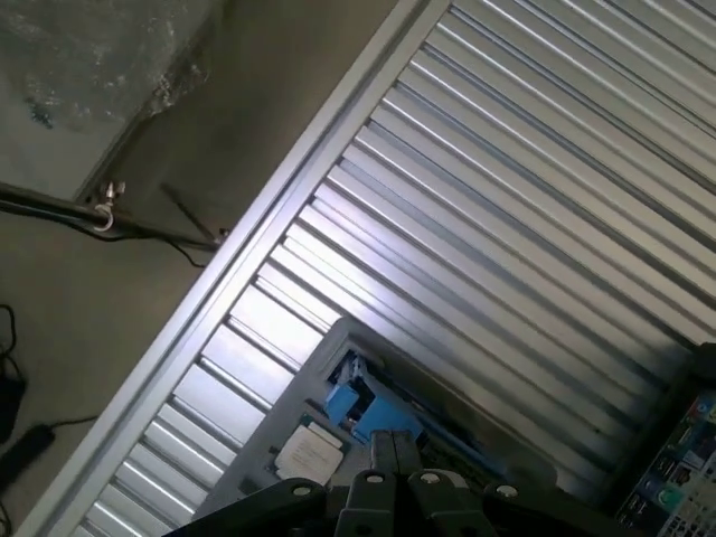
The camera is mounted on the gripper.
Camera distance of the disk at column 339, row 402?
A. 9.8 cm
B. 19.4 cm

B

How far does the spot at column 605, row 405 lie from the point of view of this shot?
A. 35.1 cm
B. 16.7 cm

A

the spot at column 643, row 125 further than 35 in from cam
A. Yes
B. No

B

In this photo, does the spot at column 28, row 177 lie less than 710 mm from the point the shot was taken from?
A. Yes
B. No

B

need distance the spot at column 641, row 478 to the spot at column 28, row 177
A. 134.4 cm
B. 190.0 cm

A

